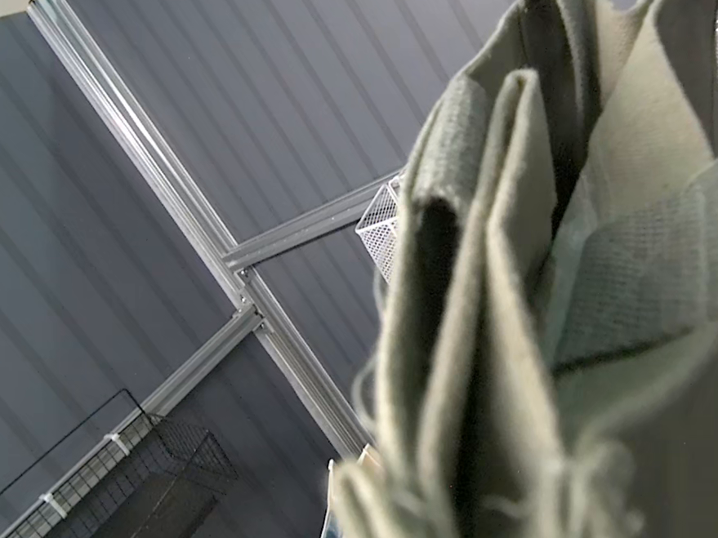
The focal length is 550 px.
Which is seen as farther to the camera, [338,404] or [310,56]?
[338,404]

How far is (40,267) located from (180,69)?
12.45 inches

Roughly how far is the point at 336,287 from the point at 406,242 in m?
0.827

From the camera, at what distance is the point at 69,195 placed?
889 mm

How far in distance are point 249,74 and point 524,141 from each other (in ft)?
2.379

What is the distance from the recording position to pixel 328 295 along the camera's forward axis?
36.40 inches

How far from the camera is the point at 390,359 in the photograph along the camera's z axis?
0.240 feet

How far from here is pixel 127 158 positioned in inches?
37.46

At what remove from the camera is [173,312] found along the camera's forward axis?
95.7 cm

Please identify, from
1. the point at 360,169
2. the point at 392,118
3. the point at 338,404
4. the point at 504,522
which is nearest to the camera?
the point at 504,522

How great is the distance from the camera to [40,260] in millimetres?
854

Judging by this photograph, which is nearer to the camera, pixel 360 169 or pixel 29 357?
pixel 360 169

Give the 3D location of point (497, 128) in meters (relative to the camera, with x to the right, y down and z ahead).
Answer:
(0.021, -0.020, 0.081)

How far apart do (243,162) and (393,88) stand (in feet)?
1.014

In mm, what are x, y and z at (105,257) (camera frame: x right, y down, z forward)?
(-368, -24, 908)

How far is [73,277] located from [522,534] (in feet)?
2.987

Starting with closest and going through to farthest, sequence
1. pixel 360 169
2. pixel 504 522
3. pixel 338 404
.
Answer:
1. pixel 504 522
2. pixel 360 169
3. pixel 338 404

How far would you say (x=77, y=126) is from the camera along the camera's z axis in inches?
35.93

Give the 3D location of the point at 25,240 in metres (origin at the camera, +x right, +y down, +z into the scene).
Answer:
(-0.445, -0.045, 0.847)

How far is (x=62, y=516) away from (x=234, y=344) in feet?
0.979

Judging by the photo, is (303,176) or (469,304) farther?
(303,176)

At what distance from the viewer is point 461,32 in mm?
540

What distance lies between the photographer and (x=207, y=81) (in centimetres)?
80.2
